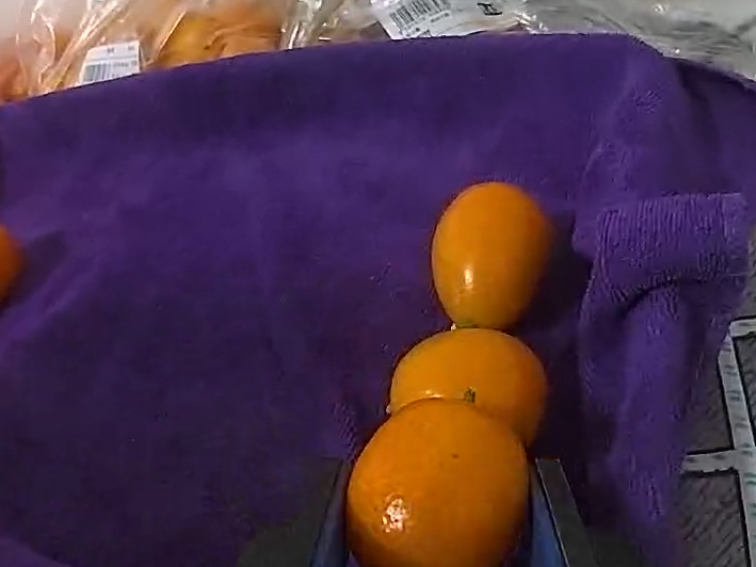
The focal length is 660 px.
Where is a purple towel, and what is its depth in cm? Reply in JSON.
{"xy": [208, 323], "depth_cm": 19.7}
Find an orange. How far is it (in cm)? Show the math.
Position in the image: (438, 482)
Edges: (349, 483), (524, 515)
Size in the image = sqrt((524 - 349)^2 + (515 - 483)^2) = 178 px
Actual size: about 3.0 cm
Depth = focal length * actual size / size in the image = 660 * 3.0 / 178 = 11.1 cm
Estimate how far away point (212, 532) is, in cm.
15.1
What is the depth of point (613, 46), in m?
0.203
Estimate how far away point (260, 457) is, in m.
0.163
